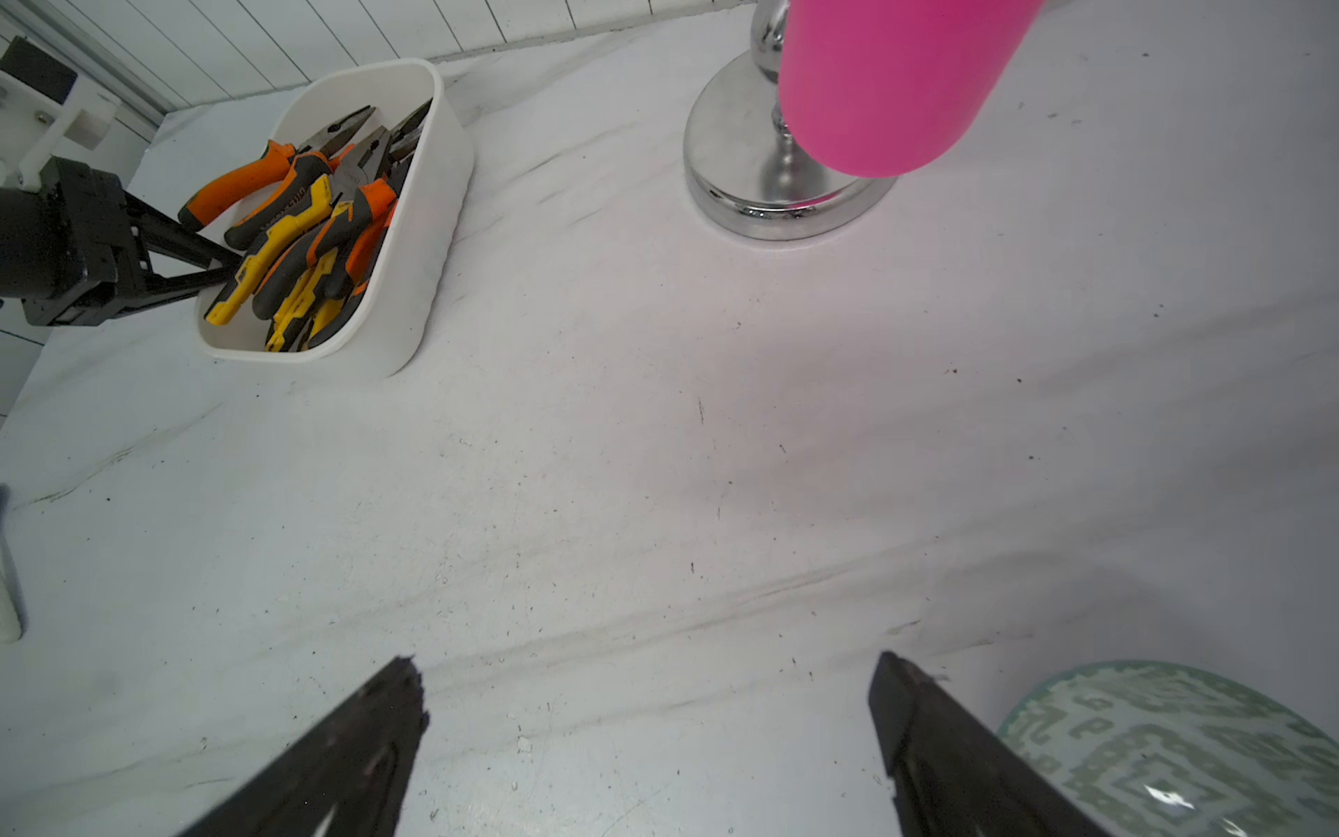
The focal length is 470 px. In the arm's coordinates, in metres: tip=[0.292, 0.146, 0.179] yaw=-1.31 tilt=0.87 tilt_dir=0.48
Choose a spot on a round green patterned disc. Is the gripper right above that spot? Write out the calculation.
Round green patterned disc: at (1159, 739)
Going straight down, the gripper lands at: (726, 645)
Gap right in the image ≈ 0.165 m
Gap up in the image ≈ -0.026 m
Image right, in the arm's axes = (cos(yaw), sin(yaw)) = (cos(-1.31), sin(-1.31)) = (0.258, -0.966)
Image up, in the arm's axes = (-sin(yaw), cos(yaw)) = (0.966, 0.258)
Move = gap right · image right + gap up · image up = 0.165 · (0.258, -0.966) + (-0.026) · (0.966, 0.258) = (0.017, -0.166) m
Target = tip + move = (0.292, 0.146) + (0.017, -0.166) = (0.309, -0.020) m
Length of the move = √(0.017² + (-0.166)²) = 0.167 m
Lined up (within 0.02 m)? 0.167 ≥ 0.02, so no
